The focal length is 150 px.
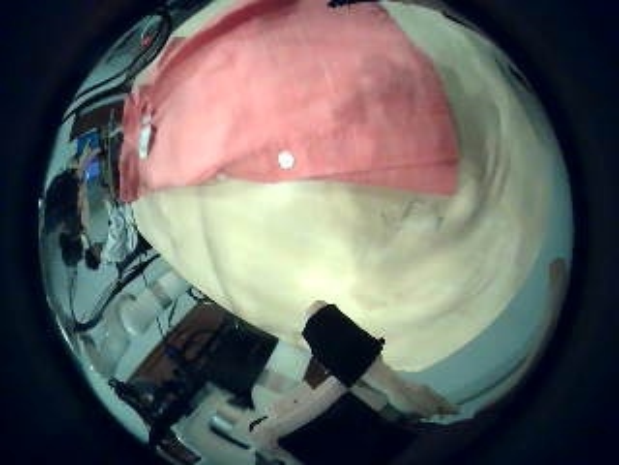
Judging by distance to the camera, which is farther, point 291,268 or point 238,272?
point 238,272

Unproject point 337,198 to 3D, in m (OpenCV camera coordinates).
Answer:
(0.027, -0.025, 0.120)

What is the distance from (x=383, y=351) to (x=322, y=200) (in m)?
0.295

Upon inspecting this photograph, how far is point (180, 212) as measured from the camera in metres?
0.216

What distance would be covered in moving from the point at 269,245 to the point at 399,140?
158 mm

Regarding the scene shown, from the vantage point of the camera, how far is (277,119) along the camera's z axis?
0.092 m

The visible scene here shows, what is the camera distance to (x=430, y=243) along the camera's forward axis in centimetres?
10.6

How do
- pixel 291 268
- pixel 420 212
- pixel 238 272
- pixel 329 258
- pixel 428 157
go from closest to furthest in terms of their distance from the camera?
pixel 428 157
pixel 420 212
pixel 329 258
pixel 291 268
pixel 238 272

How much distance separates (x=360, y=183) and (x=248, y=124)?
101 millimetres

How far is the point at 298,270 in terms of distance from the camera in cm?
17.0

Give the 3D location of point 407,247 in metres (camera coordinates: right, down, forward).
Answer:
(0.092, 0.017, 0.115)

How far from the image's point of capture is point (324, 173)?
0.102m

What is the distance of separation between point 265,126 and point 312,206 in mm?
77

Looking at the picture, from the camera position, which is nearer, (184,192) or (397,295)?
(397,295)

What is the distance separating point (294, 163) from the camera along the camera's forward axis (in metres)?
0.105

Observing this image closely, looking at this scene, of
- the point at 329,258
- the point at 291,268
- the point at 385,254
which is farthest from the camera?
the point at 291,268

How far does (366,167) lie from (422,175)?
40 mm

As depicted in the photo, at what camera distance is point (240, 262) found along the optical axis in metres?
0.205

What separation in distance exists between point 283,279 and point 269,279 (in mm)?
24

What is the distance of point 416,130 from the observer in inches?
2.59

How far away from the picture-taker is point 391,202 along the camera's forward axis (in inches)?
4.17

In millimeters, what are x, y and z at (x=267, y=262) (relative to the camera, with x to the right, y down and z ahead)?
(-48, 44, 183)

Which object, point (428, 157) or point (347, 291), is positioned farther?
point (347, 291)
